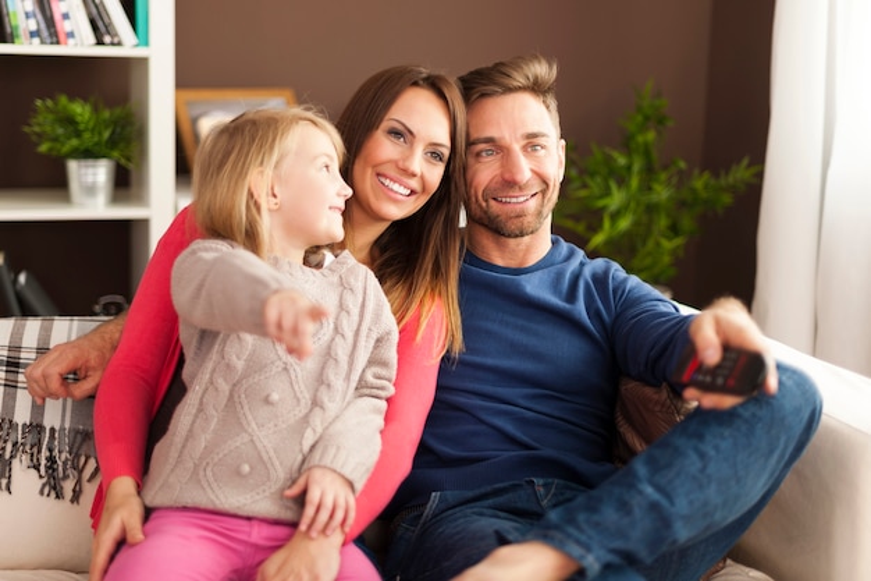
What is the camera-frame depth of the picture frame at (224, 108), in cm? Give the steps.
Opposite edges: (185, 156), (293, 90)
Physical size across the view ~ 33.2 cm
Apparent size = sqrt((293 - 185)**2 + (156 - 90)**2) = 127 px
Focal length ~ 1230 px
Depth = focal length * physical size / apparent size = 1230 * 33.2 / 127 = 321.5 cm
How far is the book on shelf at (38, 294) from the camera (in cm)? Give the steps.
Opposite edges: (21, 271), (53, 316)
Physical size across the view ~ 12.8 cm
Apparent size = sqrt((53 - 21)**2 + (316 - 271)**2) = 55 px
Depth = focal length * physical size / apparent size = 1230 * 12.8 / 55 = 286.3 cm
